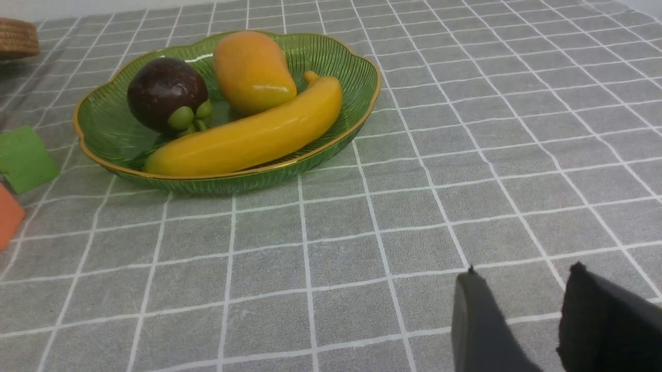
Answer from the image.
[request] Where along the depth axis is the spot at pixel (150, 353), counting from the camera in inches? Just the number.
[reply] 9.9
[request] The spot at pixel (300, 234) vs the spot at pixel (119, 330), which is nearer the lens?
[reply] spot at pixel (119, 330)
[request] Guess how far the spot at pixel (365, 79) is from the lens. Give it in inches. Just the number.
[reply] 16.4
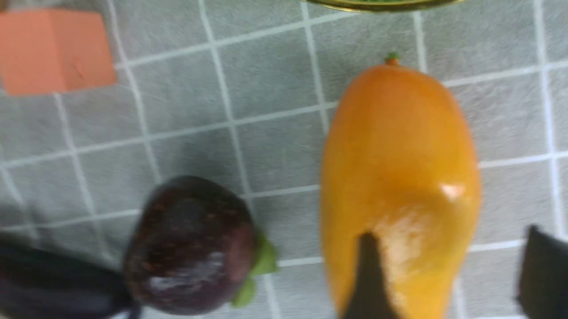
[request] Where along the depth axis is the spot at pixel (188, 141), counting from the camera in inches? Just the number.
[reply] 8.4
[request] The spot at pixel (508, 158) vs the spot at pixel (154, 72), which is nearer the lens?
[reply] spot at pixel (508, 158)
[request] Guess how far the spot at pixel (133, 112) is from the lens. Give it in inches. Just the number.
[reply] 8.5
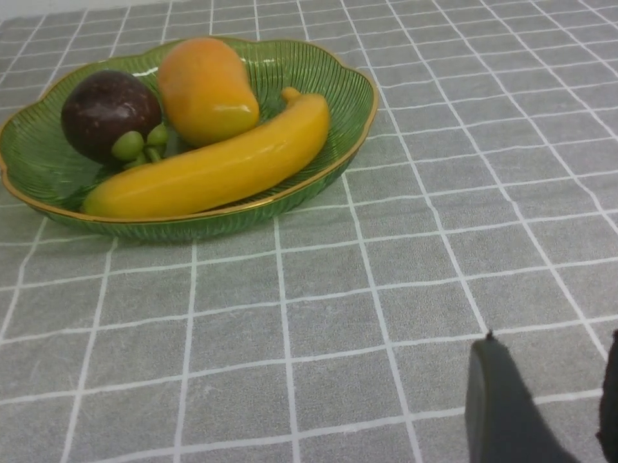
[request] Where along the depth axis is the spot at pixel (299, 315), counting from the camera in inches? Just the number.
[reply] 11.7
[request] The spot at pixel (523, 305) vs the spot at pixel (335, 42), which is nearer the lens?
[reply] spot at pixel (523, 305)
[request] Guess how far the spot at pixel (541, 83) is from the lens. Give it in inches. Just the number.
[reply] 18.5
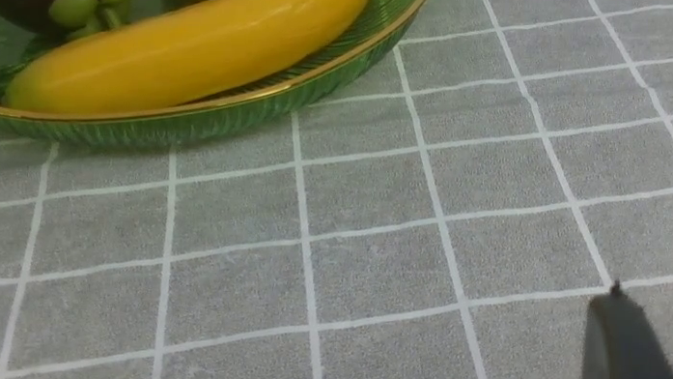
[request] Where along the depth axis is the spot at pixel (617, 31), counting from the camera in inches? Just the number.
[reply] 15.1
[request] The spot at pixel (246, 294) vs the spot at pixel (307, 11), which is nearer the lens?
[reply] spot at pixel (246, 294)
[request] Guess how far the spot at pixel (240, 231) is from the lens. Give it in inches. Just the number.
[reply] 12.3
